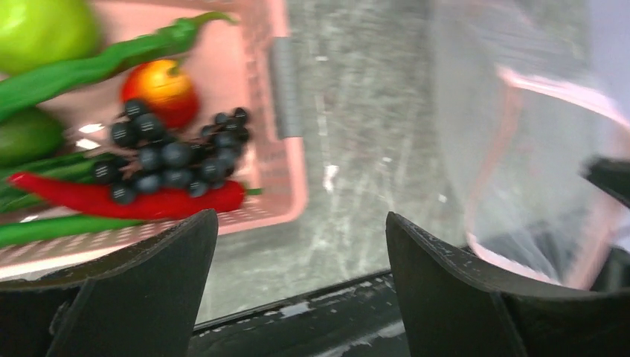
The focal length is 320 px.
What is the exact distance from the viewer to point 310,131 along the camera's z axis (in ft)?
1.158

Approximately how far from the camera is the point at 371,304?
15.02 inches

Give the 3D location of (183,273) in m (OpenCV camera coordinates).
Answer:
(-0.046, 0.033, 0.110)

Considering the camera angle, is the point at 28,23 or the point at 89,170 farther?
the point at 89,170

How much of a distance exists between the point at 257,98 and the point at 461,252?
0.241 metres

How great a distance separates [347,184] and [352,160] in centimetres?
2.9

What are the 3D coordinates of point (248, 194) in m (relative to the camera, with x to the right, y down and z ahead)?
(-0.064, 0.015, 0.306)

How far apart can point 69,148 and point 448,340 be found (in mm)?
294

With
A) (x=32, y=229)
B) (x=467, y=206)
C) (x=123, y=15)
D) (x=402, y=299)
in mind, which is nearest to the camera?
(x=402, y=299)

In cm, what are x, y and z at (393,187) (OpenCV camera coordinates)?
(9.7, 1.1, 40.0)

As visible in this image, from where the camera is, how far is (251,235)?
32.2 cm

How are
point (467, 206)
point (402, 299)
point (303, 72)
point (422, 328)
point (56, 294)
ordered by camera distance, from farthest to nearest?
point (467, 206)
point (303, 72)
point (402, 299)
point (422, 328)
point (56, 294)

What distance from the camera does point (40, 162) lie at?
0.218 m

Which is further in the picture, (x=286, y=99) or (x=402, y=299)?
(x=286, y=99)

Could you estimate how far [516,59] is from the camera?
515mm

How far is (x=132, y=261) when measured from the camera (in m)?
0.085

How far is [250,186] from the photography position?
1.037ft

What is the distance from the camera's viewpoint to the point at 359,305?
14.73 inches

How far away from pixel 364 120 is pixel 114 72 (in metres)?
0.256

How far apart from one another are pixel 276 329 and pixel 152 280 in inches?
10.70

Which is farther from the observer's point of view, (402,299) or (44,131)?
(44,131)

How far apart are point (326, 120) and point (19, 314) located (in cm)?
32.9

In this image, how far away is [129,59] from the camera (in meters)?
0.237
